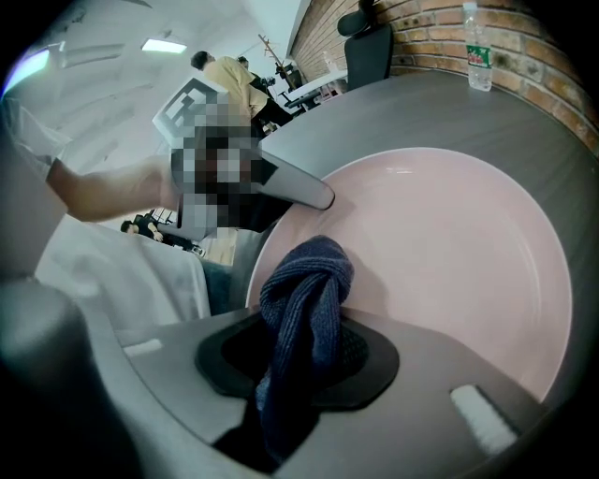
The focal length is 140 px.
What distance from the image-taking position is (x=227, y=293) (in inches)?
7.26

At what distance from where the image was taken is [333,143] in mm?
228

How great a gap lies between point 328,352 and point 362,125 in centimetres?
32.5

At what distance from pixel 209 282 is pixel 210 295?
0.069ft

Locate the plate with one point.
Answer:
(449, 252)

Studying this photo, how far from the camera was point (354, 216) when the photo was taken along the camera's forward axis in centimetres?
13.6

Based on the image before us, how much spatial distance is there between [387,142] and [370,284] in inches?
7.78

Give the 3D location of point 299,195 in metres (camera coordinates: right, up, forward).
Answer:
(-0.001, 0.034, 0.122)

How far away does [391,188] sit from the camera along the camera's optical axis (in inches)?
4.91

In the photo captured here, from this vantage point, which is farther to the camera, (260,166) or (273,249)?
(273,249)

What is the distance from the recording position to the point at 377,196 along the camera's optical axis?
5.12 inches

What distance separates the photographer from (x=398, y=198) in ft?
0.391

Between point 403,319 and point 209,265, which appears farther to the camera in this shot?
point 209,265

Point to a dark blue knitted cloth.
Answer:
(305, 317)

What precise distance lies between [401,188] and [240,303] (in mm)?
229

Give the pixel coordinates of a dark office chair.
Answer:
(366, 33)

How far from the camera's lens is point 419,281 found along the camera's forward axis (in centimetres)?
8.5

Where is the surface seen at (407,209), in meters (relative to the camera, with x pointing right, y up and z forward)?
(0.099, 0.023, 0.111)

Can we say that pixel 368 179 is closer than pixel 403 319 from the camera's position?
No

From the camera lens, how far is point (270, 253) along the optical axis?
0.138 meters
